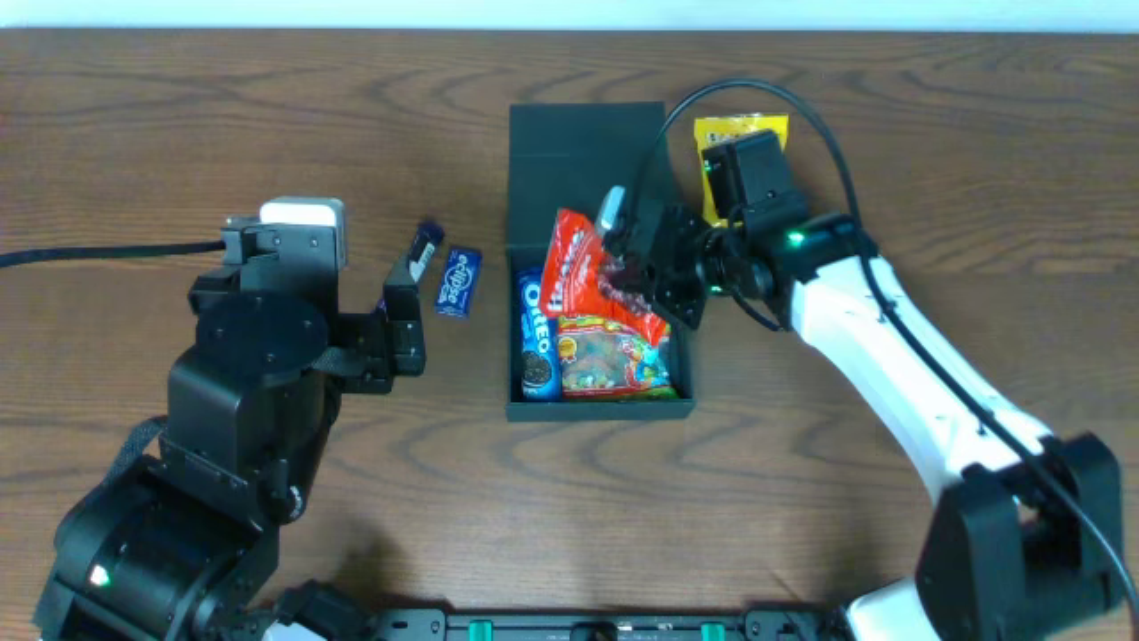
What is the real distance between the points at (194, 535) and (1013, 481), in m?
0.422
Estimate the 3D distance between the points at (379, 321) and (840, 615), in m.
0.472
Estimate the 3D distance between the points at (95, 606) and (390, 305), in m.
0.222
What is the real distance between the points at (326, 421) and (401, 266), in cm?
12.8
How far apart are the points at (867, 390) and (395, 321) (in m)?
0.304
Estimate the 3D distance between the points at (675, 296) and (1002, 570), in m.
0.357
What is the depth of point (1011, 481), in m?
0.447
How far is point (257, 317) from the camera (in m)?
0.378
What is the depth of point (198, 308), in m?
0.500
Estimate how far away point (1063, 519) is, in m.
0.466
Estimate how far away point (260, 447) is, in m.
0.383
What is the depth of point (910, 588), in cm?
55.7
